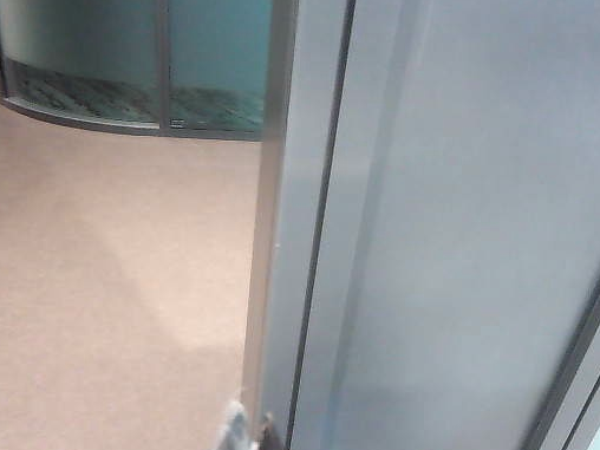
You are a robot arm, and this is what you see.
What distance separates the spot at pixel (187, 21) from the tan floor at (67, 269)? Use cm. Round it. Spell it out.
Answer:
One hundred fifty-seven centimetres.
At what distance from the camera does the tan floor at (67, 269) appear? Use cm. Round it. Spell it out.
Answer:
One hundred seventy-four centimetres.
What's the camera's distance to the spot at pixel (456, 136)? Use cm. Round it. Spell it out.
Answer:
Thirty-two centimetres.
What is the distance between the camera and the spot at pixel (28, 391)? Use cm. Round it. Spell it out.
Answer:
One hundred thirty centimetres.
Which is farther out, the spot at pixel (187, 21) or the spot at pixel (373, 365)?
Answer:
The spot at pixel (187, 21).
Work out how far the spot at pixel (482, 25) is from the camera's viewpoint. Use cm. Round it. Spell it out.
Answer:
Twenty-nine centimetres.
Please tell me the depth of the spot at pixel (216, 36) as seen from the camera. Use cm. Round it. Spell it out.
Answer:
Two hundred eighty-two centimetres.
